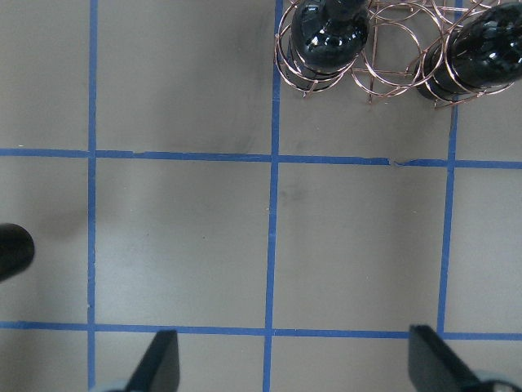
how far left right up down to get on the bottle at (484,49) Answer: 18.9 cm to the right / 17.4 cm up
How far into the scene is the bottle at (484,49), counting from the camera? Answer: About 34.1 cm
